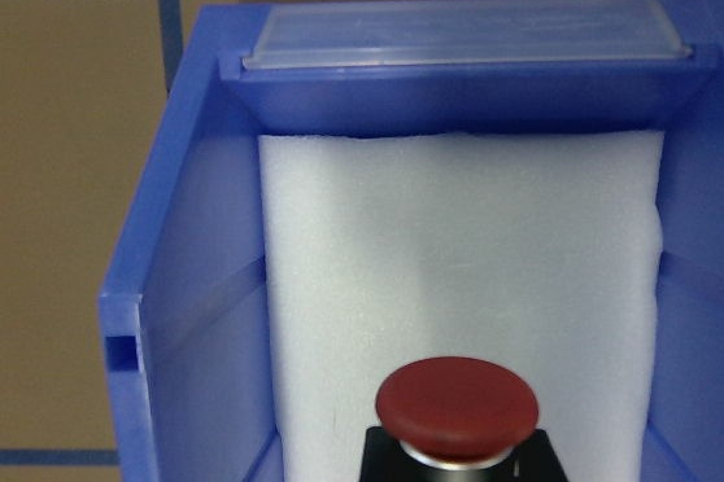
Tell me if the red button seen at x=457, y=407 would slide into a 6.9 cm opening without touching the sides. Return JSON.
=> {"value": true}
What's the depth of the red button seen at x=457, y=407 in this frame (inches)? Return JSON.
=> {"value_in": 5.4}
